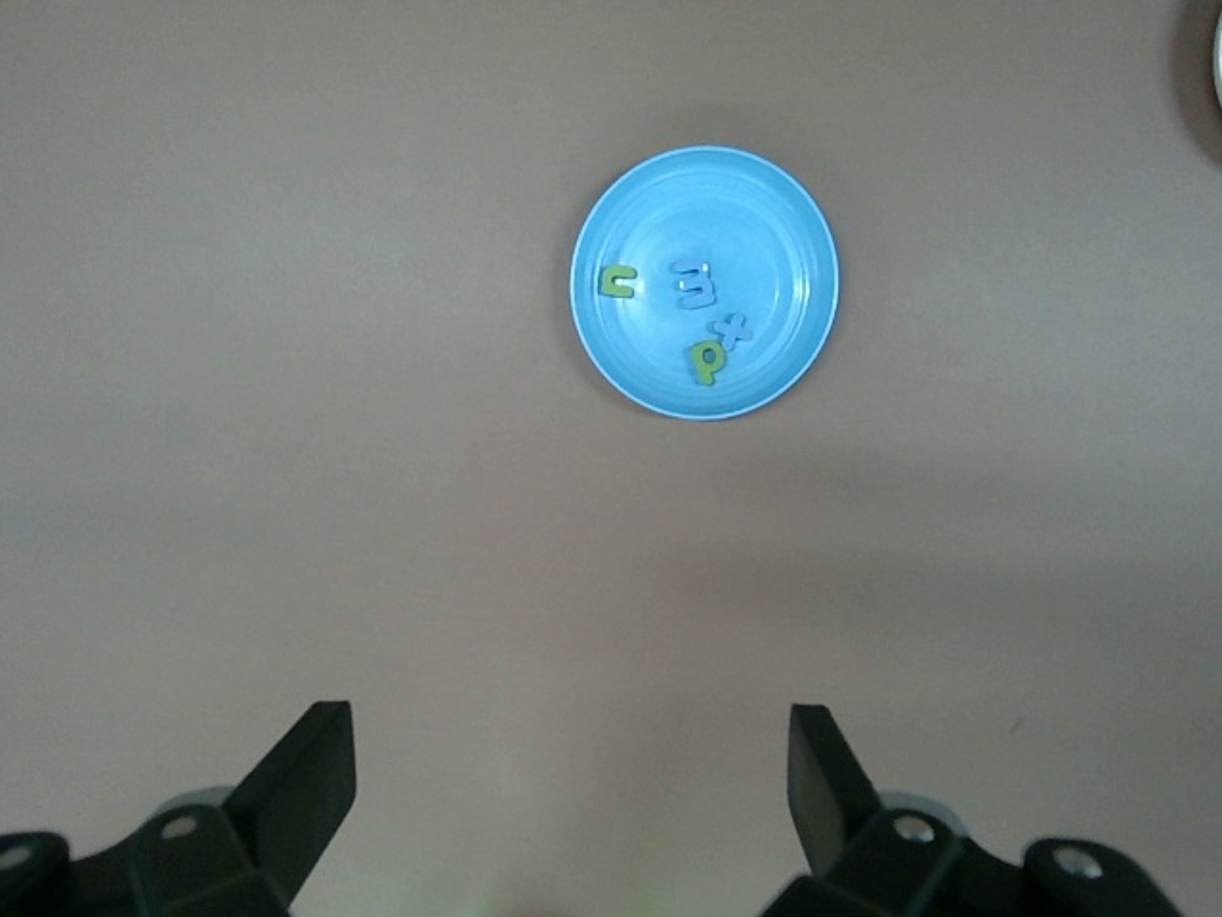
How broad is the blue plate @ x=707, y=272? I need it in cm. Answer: ~19.8cm
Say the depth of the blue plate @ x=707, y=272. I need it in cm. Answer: ~56.7cm
